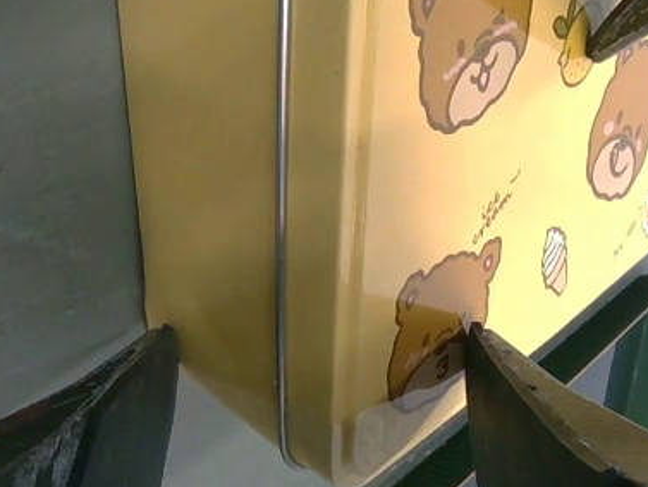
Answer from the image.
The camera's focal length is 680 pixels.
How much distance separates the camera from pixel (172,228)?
0.138 m.
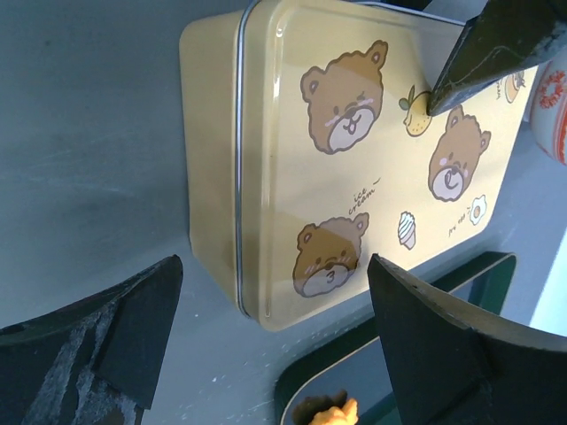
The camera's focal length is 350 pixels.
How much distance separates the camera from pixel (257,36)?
0.096 m.
